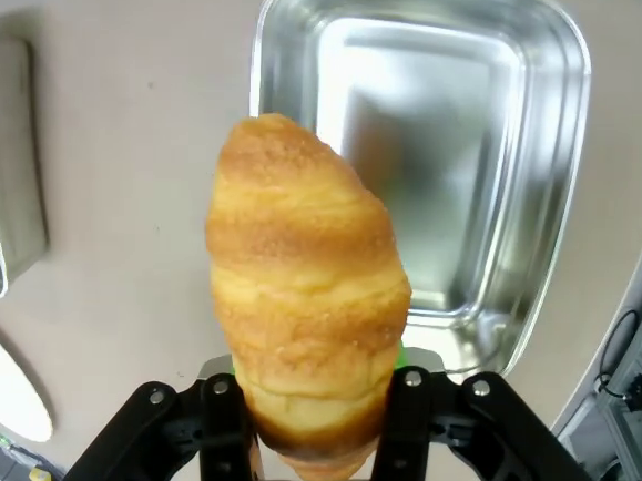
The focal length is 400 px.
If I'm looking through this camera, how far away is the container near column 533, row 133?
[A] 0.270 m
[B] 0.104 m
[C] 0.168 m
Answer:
C
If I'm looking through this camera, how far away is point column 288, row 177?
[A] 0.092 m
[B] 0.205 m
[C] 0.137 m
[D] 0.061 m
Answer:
A
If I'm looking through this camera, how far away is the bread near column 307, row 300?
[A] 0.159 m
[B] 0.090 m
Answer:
B
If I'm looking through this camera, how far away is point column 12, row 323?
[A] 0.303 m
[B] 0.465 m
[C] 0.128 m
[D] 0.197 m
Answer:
A
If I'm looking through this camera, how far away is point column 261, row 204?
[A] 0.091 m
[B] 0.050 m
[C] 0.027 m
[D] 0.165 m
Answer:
A
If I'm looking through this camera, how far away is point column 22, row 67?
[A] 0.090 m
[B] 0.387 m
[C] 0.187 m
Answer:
C
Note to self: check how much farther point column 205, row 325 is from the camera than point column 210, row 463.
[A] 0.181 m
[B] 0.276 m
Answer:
A
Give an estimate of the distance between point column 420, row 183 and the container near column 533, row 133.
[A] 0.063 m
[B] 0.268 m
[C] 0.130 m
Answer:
A
